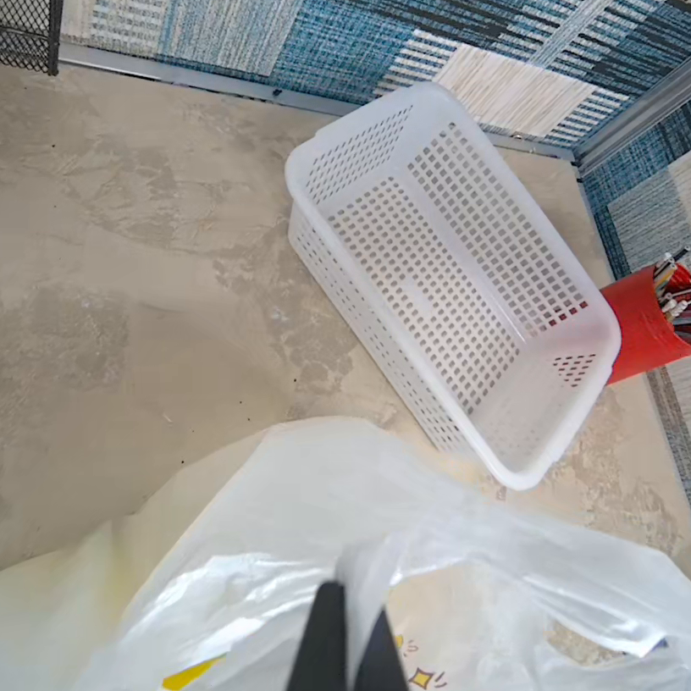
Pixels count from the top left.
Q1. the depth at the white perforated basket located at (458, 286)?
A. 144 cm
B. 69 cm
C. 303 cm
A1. B

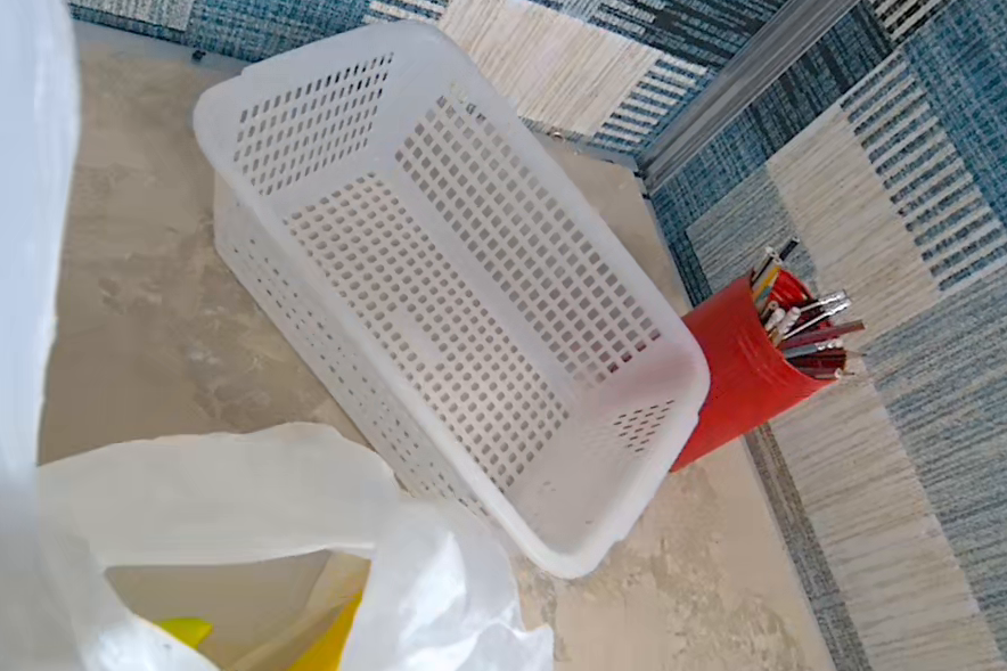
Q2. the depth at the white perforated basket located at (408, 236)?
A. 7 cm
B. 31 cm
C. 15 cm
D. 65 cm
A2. D

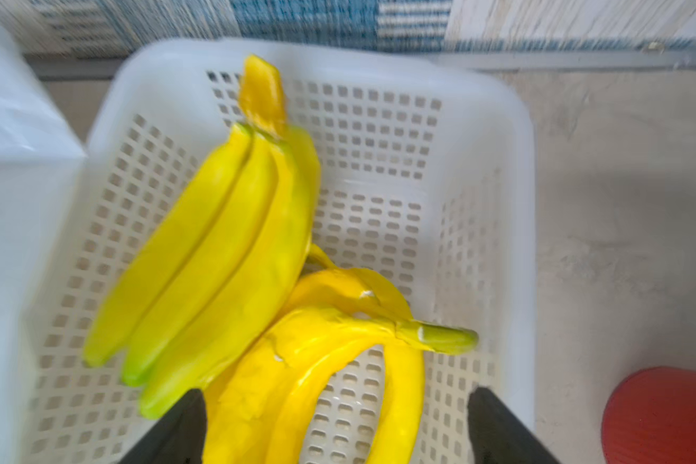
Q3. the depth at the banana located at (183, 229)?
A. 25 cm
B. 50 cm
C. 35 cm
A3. A

